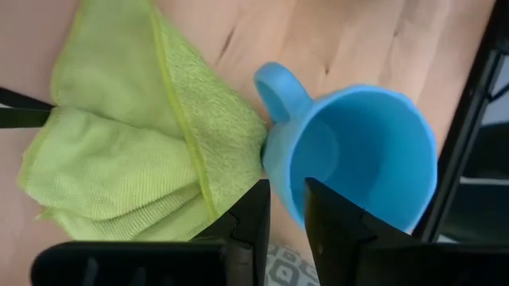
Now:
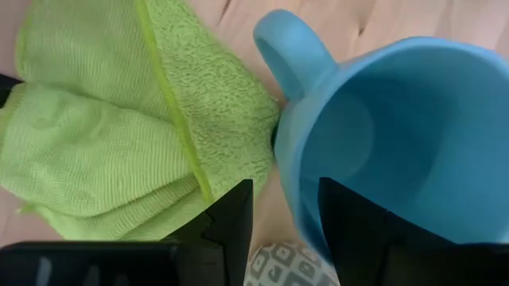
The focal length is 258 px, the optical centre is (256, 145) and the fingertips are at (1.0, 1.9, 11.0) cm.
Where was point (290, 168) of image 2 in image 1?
[282, 176]
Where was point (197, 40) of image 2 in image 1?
[203, 76]
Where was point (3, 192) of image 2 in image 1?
[24, 200]
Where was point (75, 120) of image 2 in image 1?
[98, 137]
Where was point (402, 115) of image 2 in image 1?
[357, 136]
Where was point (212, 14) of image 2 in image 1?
[212, 54]
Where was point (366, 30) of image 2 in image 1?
[330, 71]
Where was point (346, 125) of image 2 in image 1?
[317, 143]
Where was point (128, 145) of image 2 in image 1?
[143, 158]
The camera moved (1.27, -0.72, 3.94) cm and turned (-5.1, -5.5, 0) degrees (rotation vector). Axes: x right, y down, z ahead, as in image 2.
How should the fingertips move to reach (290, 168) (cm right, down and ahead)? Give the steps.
In image 1: (282, 176)
Lens distortion: small
With the camera's turn undone = (282, 176) rotated by (5.1, 5.5, 0) degrees = (307, 153)
Shift in x = 307 - 290 = 17 px
Pixels from centre = 307 - 256 = 51 px
Depth = (focal length * move right - pixels from centre * move ahead) / shift = (258 * 1.27 - 51 * 3.94) / 17 = (327.66 - 200.94) / 17 = 126.72 / 17 = 7.5 cm
Right of the camera = (x - centre x) * depth / focal length = (290 - 256) * 7.5 / 258 = 1.0 cm
Down from the camera = (y - centre y) * depth / focal length = (168 - 145) * 7.5 / 258 = 0.7 cm
From the fingertips = (right, down, depth) - fingertips = (1.0, 0.7, 7.5) - (1.0, 1.9, 11.0) = (0.0, -1.2, -3.5) cm
Between the fingers? no
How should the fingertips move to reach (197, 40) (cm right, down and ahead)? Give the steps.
In image 1: (203, 76)
Lens distortion: small
With the camera's turn undone = (203, 76) rotated by (5.1, 5.5, 0) degrees = (227, 52)
Shift in x = 227 - 197 = 30 px
Pixels from centre = 227 - 256 = -29 px
Depth = (focal length * move right - pixels from centre * move ahead) / shift = (258 * 1.27 - (-29) * 3.94) / 30 = (327.66 - (-114.26)) / 30 = 441.92 / 30 = 14.7 cm
Right of the camera = (x - centre x) * depth / focal length = (197 - 256) * 14.7 / 258 = -3.4 cm
Down from the camera = (y - centre y) * depth / focal length = (40 - 145) * 14.7 / 258 = -6.0 cm
From the fingertips = (right, down, depth) - fingertips = (-3.4, -6.0, 14.7) - (1.0, 1.9, 11.0) = (-4.4, -7.9, 3.7) cm
Between the fingers? no
